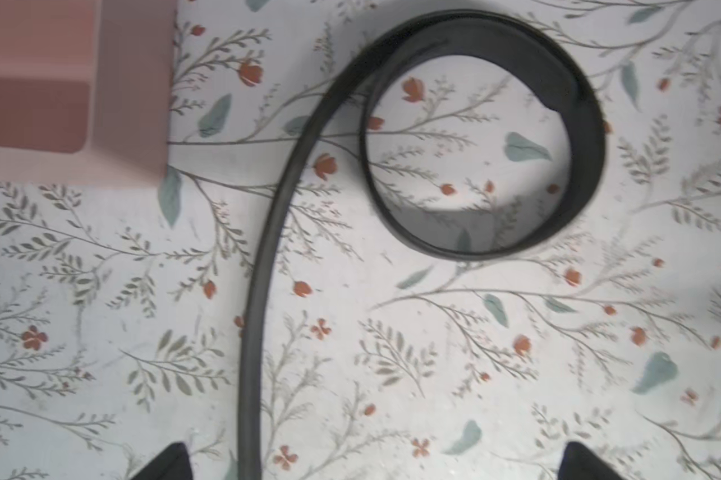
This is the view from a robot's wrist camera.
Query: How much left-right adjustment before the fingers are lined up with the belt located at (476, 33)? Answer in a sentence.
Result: Relative to the jaws, the side-to-side position of the belt located at (476, 33) is 0.062 m right.
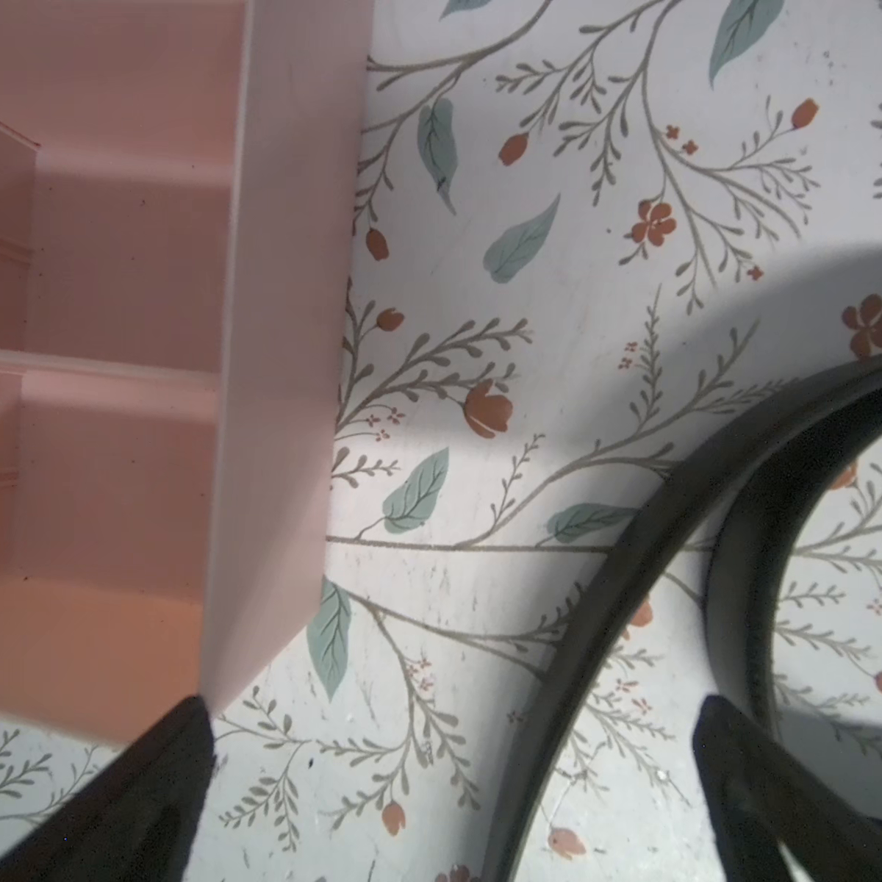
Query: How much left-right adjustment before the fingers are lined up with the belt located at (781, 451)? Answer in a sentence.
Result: Relative to the jaws, the side-to-side position of the belt located at (781, 451) is 0.088 m right.
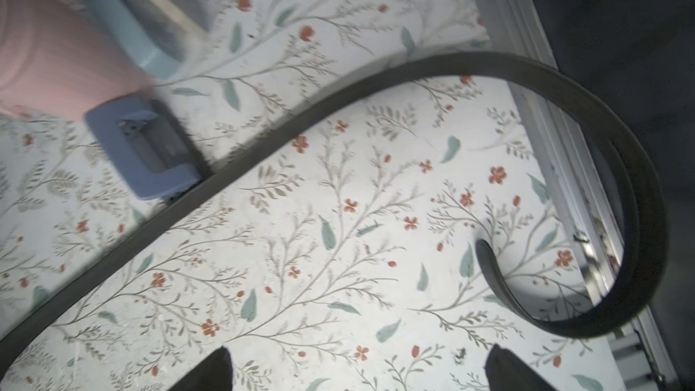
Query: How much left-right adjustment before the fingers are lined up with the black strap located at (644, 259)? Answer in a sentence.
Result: Relative to the jaws, the side-to-side position of the black strap located at (644, 259) is 0.245 m right.
